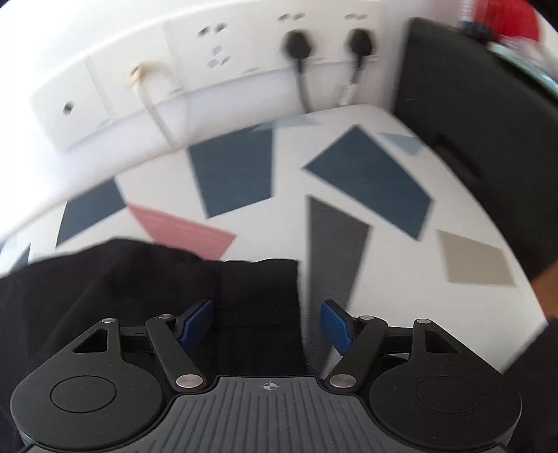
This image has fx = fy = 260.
Input: What distance is there between the cover located at (x=243, y=174) and the dark panel located at (x=470, y=122)? In cm, please. Reply in plain English.
Output: It comes to 23.7 centimetres.
Input: Is it the case that the cover located at (x=243, y=174) lies farther from the camera than the spot at (x=406, y=310)? True or false?
Output: True
Input: What's the distance from my viewpoint to the dark panel located at (x=470, y=122)? In cm, please. Reply in plain English.
Output: 18.1 centimetres, roughly.
Input: What's the depth to the spot at (x=371, y=128)? In cm, please. Reply in plain English.
Output: 24.1 centimetres, roughly.
Input: Checking: how far is the spot at (x=81, y=217) from my camera right now? In cm, please. Reply in plain English.
Output: 22.0 centimetres.
